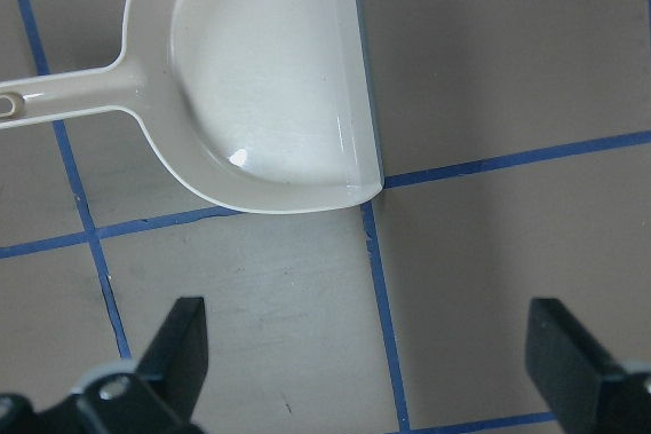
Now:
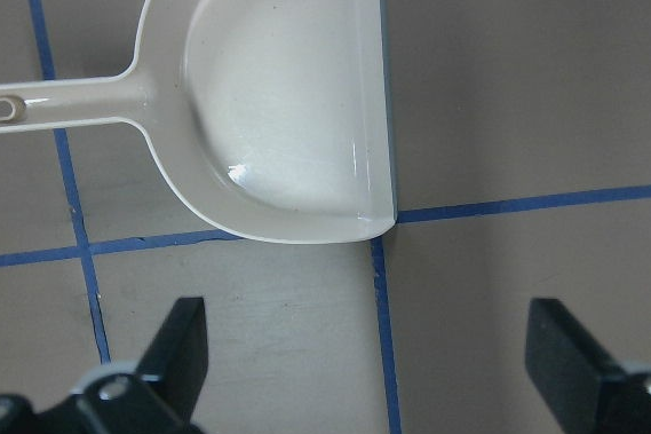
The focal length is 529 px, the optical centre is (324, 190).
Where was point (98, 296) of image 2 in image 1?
[109, 277]
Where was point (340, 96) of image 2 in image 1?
[322, 71]
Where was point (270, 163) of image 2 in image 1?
[260, 139]
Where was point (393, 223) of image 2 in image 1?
[380, 189]
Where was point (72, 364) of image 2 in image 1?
[89, 343]
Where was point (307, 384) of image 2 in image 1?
[311, 345]
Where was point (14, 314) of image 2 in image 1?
[31, 300]
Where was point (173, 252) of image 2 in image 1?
[175, 231]
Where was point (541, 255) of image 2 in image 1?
[524, 209]
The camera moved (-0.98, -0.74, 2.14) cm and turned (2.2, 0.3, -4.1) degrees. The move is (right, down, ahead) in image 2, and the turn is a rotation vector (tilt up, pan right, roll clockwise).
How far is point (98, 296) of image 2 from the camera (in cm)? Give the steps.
Match in image 1: (109, 277)
Lens distortion: small
Corrected for the turn = (109, 277) rotated by (-2.2, -0.3, 4.1) degrees = (98, 282)
Parallax in y = 282 - 296 = -14 px
Pixels from centre = 282 - 190 = 92 px
Depth = (focal length × move down - pixels from centre × move ahead) / parallax = (529 × (-0.74) - 92 × 2.14) / (-14) = (-391.46 - 196.88) / (-14) = -588.34 / (-14) = 42.0 cm
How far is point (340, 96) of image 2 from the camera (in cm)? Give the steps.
Match in image 1: (322, 71)
Lens distortion: small
Corrected for the turn = (322, 71) rotated by (-2.2, -0.3, 4.1) degrees = (327, 92)
Parallax in x = 327 - 340 = -13 px
Pixels from centre = 327 - 324 = 3 px
Depth = (focal length × move right - pixels from centre × move ahead) / parallax = (529 × (-0.98) - 3 × 2.14) / (-13) = (-518.42 - 6.42) / (-13) = -524.84 / (-13) = 40.4 cm
